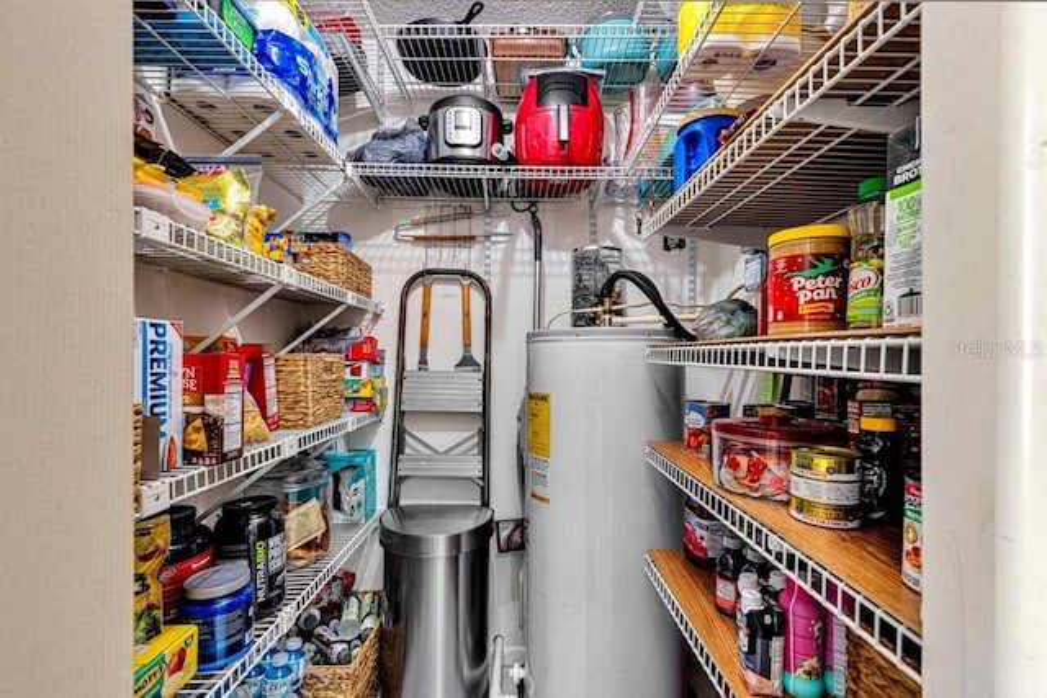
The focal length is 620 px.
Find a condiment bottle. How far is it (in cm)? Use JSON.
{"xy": [866, 257], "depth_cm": 66.9}
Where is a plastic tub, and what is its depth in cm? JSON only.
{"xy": [764, 451], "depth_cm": 92.2}
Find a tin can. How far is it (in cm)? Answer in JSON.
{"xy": [912, 533], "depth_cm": 60.2}
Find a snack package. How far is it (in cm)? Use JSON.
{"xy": [149, 576], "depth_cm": 87.7}
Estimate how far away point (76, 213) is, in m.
0.54
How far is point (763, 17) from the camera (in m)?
0.91
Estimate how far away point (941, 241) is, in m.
0.46
